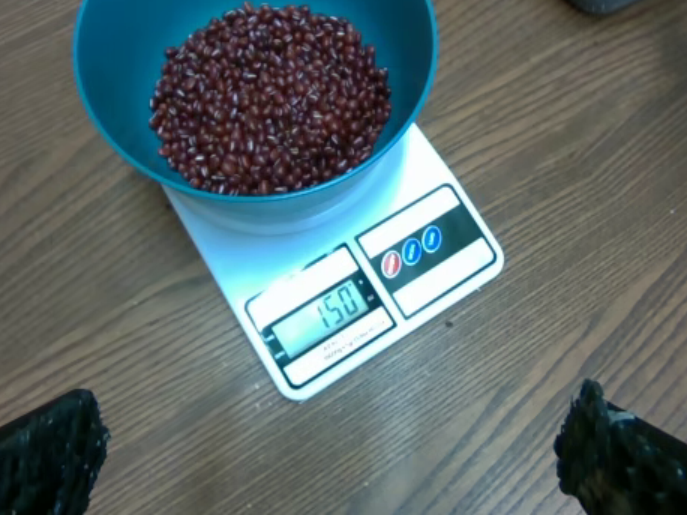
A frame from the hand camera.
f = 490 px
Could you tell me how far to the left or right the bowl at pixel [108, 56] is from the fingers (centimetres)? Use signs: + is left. 11.6
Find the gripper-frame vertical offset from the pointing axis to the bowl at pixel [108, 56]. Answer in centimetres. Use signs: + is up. 5.1
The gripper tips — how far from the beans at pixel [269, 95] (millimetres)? 214
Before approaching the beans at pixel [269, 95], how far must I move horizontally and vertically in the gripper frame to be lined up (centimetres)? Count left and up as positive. [4.1, 2.8]
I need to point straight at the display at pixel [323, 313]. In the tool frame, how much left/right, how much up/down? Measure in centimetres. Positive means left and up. [1.1, -8.2]
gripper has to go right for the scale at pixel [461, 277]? Yep
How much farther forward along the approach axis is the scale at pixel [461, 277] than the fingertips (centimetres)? 17.7
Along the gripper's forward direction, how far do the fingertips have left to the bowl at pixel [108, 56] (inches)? 7.3
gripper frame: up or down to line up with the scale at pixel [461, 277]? down
